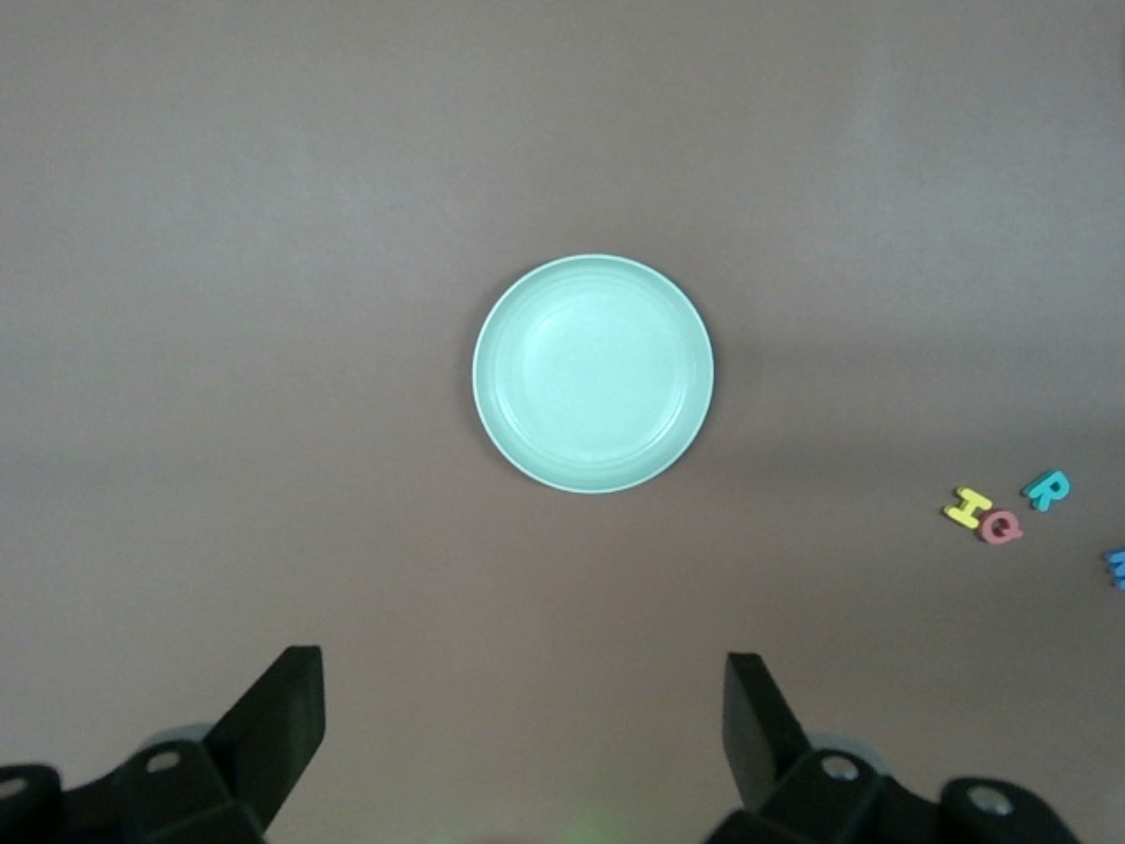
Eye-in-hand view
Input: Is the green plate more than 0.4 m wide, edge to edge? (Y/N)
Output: N
